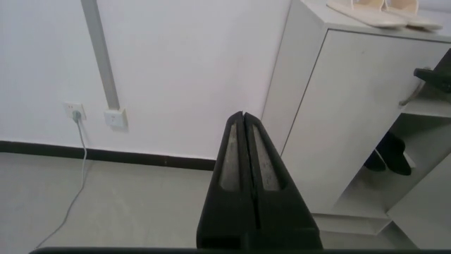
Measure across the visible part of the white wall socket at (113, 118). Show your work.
True size: about 6.8 cm
Edges: (105, 118), (125, 118)
Size in the image = 125 - 105 = 20 px
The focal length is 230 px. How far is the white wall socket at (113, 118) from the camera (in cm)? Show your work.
Depth = focal length * true size / size in the image = 230 * 6.8 / 20 = 78.2 cm
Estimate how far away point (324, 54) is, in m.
0.386
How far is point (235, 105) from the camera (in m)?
0.745
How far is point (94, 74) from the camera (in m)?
0.677
